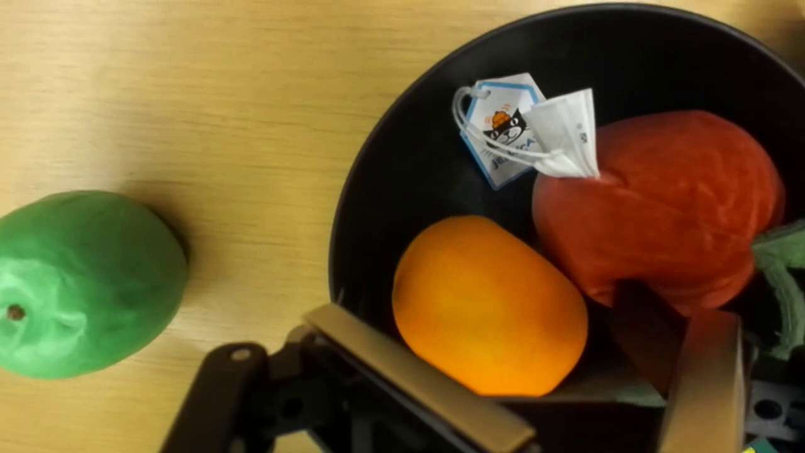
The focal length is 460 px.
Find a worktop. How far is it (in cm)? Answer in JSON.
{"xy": [251, 125], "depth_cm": 21.4}
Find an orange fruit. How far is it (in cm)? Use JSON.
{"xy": [491, 307], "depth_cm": 15.3}
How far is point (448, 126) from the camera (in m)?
0.191
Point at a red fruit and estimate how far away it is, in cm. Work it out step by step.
Position in the image: (660, 208)
Endpoints: (601, 127), (730, 299)
Apparent span = sqrt((730 - 601)^2 + (299 - 127)^2) = 215 px
Actual span ≈ 6.9 cm
Distance = focal length * actual span / apparent span = 460 * 6.9 / 215 = 14.8 cm
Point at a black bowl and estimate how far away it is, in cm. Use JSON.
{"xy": [414, 163], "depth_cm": 19.2}
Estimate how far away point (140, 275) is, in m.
0.189
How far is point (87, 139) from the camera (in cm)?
22.3
